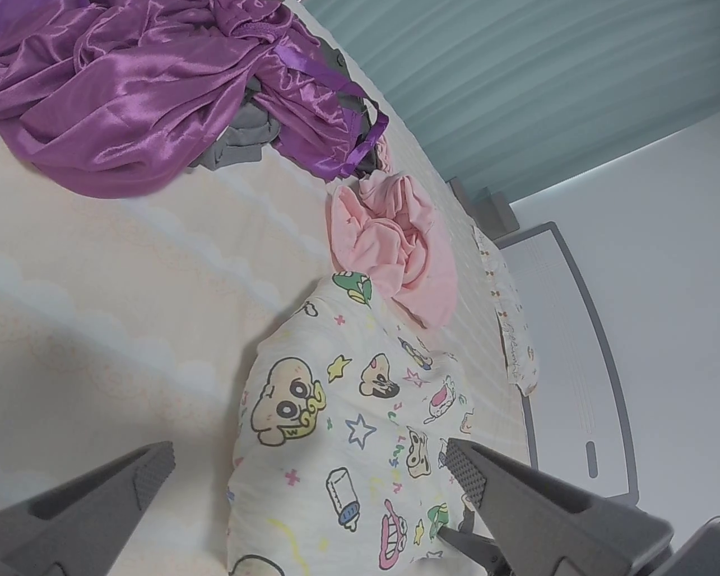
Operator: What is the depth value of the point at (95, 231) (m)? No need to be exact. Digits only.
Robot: 0.11
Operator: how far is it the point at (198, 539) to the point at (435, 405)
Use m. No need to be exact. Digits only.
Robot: 0.23
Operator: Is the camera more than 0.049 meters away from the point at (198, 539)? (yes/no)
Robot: yes
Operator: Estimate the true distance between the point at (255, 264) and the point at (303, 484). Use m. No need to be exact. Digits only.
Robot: 0.15
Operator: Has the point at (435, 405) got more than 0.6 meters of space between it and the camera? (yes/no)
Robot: no
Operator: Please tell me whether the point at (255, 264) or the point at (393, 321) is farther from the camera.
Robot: point at (393, 321)
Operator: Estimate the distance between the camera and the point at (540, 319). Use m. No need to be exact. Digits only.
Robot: 1.39
